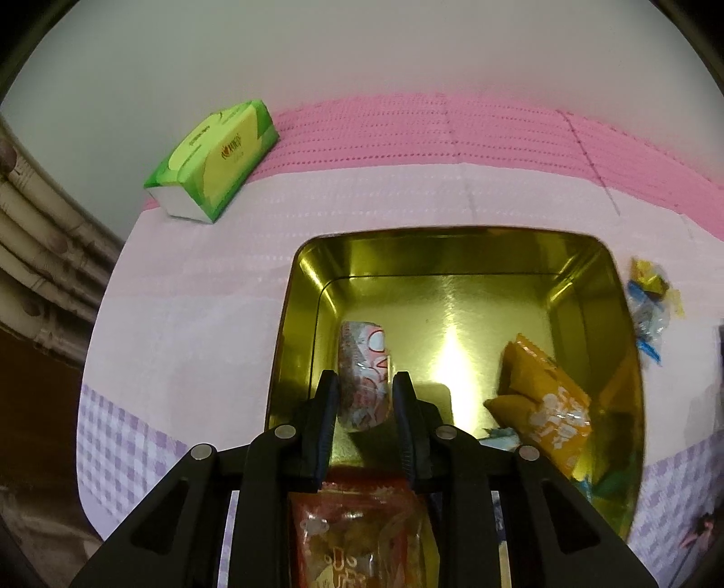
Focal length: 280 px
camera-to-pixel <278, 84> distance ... 0.26 metres
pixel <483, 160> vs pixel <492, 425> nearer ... pixel <492, 425>
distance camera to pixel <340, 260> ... 0.16 metres
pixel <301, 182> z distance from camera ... 0.23 metres
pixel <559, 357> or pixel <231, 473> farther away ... pixel <559, 357>
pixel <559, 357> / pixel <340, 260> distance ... 0.14 metres
